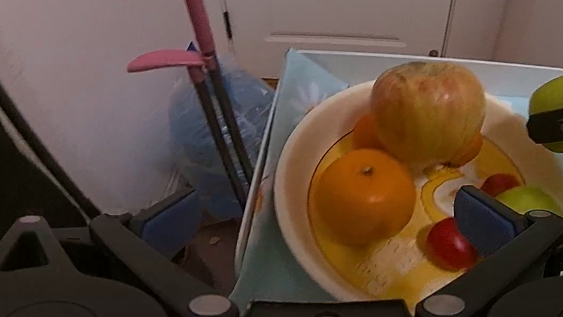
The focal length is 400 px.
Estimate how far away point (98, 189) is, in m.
0.74
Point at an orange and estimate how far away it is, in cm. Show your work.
Position in the image: (363, 201)
Edge pixels: (319, 216), (410, 177)
Apparent size = sqrt((410 - 319)**2 + (216 - 177)**2) = 99 px
Actual size ~ 5.9 cm
Distance = focal length * actual size / apparent size = 400 * 5.9 / 99 = 23.8 cm
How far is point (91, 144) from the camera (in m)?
0.72
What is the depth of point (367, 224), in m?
0.22
